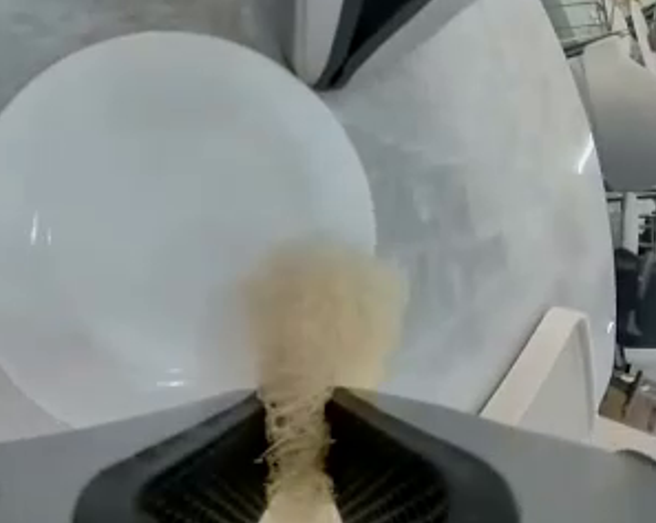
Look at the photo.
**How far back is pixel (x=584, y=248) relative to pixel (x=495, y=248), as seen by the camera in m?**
0.085

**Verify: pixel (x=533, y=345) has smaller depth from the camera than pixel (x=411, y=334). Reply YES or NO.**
NO.

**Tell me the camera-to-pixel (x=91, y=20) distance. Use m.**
0.085

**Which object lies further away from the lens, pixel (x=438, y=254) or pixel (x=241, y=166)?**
pixel (x=438, y=254)

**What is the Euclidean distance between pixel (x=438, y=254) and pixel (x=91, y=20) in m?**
0.192

